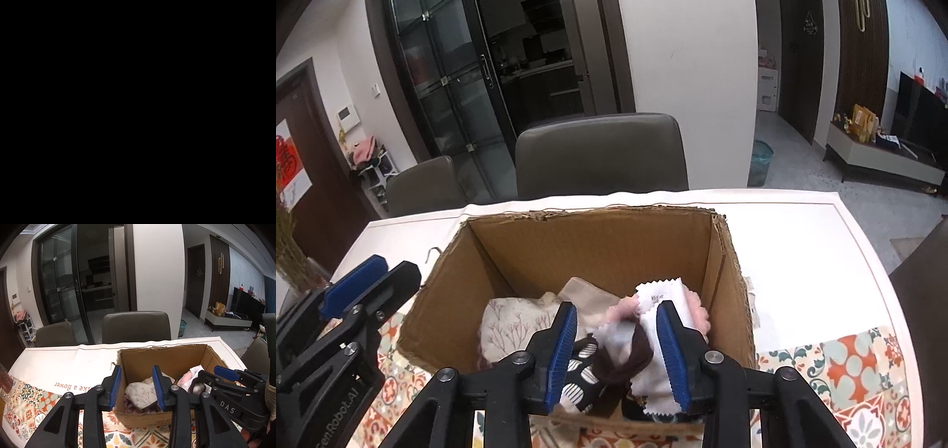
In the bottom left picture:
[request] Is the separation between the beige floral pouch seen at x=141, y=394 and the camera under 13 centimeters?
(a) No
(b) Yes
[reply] (a)
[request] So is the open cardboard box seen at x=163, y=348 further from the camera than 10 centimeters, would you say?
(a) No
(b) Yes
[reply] (b)
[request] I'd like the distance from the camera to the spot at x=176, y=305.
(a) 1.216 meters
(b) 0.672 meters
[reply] (a)
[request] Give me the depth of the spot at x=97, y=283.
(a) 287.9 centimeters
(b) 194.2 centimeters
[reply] (a)
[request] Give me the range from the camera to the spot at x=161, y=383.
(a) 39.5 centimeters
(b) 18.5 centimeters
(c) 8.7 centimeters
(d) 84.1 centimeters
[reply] (c)
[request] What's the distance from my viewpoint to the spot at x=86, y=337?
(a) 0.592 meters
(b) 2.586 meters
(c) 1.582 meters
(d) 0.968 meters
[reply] (c)
